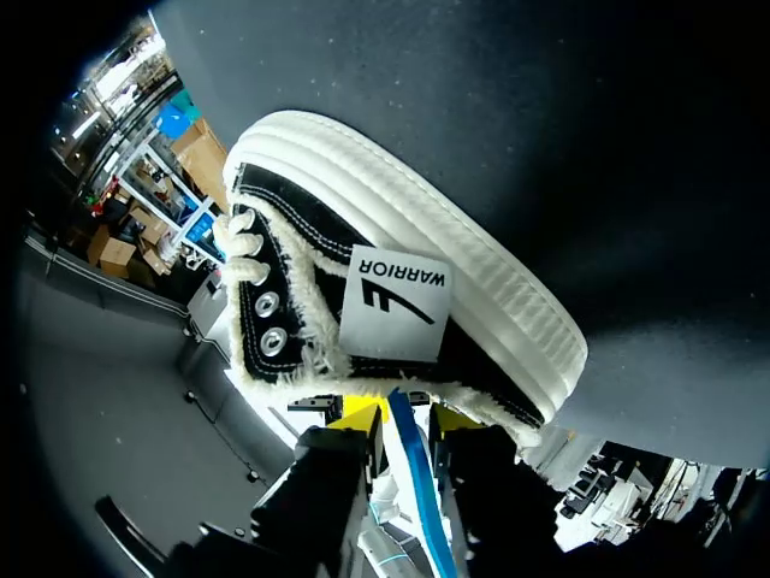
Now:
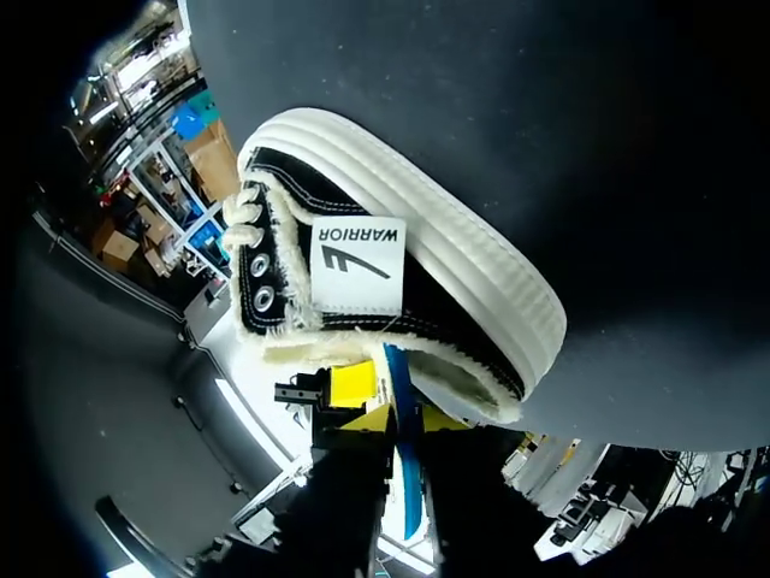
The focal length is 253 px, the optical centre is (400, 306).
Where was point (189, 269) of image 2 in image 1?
[189, 263]
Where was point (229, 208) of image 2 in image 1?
[221, 237]
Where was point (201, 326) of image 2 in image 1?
[206, 319]
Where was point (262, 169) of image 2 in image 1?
[254, 193]
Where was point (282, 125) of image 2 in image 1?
[269, 136]
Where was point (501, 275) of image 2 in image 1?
[531, 319]
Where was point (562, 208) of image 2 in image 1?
[606, 263]
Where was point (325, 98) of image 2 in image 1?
[317, 100]
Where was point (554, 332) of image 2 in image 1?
[576, 369]
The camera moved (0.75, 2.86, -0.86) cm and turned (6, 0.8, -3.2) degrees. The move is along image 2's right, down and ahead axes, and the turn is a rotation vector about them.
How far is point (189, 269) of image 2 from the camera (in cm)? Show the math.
Same point in image 1: (189, 263)
Lens distortion: too large to triangulate
Estimated depth ≈ 206.9 cm
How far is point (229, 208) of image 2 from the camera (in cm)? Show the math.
Same point in image 1: (221, 237)
Lens distortion: too large to triangulate
Estimated depth ≈ 12.5 cm
